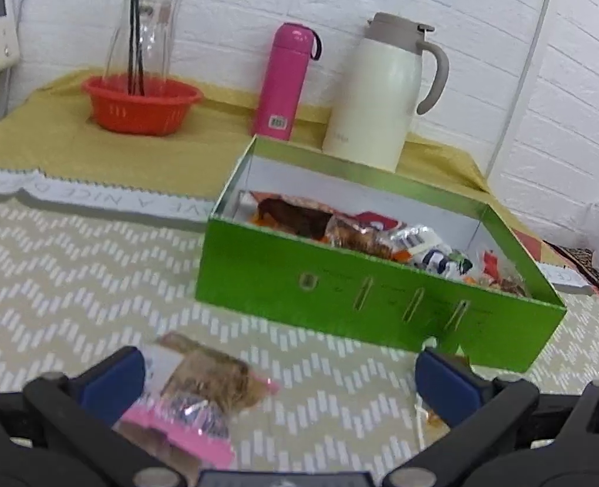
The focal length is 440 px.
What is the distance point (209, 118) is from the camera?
70.6 cm

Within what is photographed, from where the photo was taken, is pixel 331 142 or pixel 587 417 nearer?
pixel 587 417

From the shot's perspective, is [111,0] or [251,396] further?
[111,0]

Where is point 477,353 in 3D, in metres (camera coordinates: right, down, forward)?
(0.140, 0.086, 0.316)

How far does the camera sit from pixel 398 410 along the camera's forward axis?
26.3cm

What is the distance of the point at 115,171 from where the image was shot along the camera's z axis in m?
0.46

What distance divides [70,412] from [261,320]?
23.6 cm

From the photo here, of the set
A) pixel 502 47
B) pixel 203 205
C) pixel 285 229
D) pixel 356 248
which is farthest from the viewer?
pixel 502 47

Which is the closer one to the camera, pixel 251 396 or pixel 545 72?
pixel 251 396

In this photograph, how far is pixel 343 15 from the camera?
683mm

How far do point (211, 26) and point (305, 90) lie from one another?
202 millimetres

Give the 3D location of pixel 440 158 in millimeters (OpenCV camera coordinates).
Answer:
(273, -164, 809)

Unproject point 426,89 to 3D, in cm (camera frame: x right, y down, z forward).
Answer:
(24.0, -29.0, 76.7)

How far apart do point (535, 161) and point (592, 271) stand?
28.6 cm

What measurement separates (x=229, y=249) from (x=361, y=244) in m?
0.11

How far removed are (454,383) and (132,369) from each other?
0.305 feet

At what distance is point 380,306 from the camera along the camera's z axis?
0.30 m

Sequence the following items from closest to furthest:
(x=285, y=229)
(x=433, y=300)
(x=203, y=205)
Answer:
(x=433, y=300), (x=285, y=229), (x=203, y=205)

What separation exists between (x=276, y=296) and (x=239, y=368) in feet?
0.27

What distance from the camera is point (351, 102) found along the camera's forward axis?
674mm

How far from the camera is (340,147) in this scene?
2.305 ft

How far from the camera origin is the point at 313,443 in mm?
225

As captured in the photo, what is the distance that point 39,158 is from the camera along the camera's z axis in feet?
1.43
